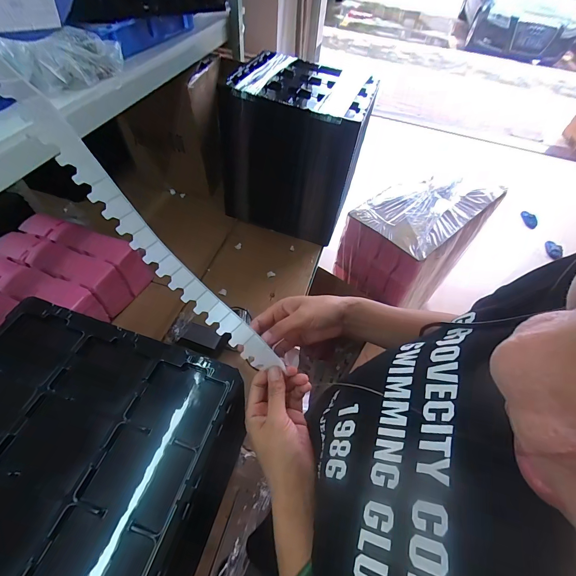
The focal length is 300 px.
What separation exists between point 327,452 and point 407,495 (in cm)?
9.8

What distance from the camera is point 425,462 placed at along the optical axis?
0.222 m

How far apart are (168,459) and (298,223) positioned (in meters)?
0.795

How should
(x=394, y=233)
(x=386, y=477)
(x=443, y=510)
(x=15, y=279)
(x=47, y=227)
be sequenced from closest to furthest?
(x=443, y=510) < (x=386, y=477) < (x=15, y=279) < (x=47, y=227) < (x=394, y=233)

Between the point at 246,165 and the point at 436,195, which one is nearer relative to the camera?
the point at 246,165

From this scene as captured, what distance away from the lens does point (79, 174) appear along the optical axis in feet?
0.999

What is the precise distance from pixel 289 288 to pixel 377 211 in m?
0.421

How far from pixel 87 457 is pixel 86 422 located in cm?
4.0

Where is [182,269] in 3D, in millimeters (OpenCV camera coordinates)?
(-125, -21, 361)

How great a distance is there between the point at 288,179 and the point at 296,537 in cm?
83.3

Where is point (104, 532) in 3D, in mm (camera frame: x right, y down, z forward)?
(-184, 245, 305)

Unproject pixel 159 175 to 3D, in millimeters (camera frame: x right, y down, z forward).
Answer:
(-424, -373, 1006)

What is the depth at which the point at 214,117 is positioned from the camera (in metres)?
0.826

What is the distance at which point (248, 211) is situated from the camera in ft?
3.301

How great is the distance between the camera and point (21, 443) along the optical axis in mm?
334

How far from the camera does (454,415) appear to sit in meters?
0.228

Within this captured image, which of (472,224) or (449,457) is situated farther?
(472,224)

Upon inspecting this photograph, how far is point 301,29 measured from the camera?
2.191m

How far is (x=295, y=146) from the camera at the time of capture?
81.2 cm

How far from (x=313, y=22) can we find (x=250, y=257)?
2.300 meters

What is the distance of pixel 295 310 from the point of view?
0.404m

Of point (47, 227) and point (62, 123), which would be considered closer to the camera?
point (62, 123)

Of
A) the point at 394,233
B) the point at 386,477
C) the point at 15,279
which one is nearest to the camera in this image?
the point at 386,477
